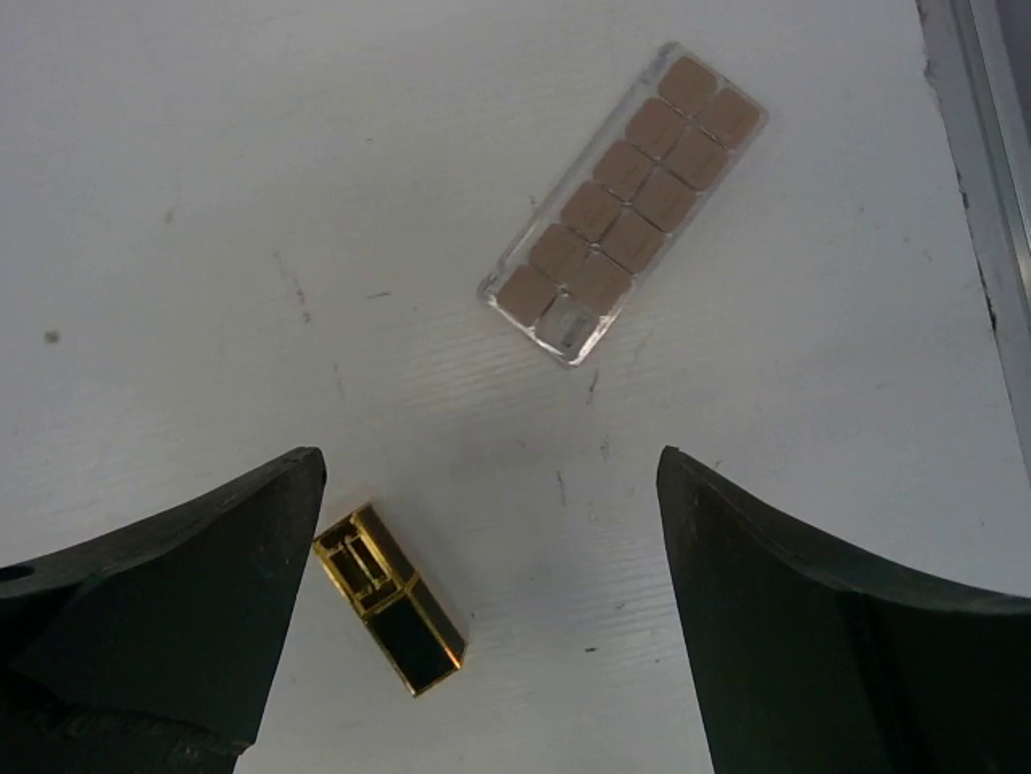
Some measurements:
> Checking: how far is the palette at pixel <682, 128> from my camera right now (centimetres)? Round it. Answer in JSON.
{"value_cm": 25}
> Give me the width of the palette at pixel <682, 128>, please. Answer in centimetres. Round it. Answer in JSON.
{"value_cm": 5}
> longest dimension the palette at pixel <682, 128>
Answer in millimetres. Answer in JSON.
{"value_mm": 129}
